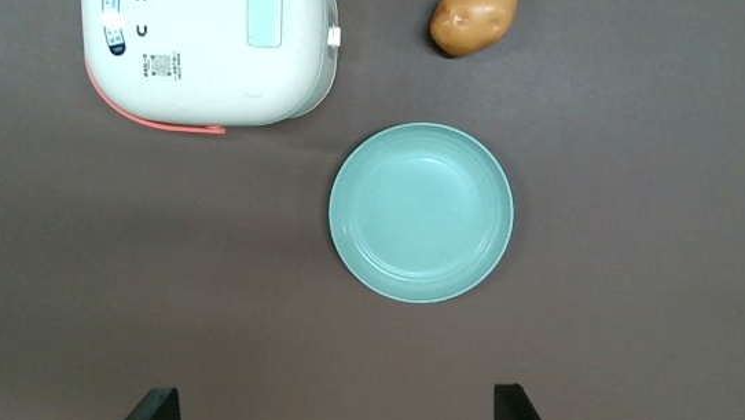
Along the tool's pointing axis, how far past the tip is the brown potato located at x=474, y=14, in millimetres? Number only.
380

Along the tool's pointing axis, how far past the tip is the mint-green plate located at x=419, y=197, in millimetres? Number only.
432

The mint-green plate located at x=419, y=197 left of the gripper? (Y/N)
N

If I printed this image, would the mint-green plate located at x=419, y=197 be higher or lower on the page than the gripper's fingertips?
higher

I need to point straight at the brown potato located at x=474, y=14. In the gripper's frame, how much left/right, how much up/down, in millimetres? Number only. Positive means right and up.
[103, 183]

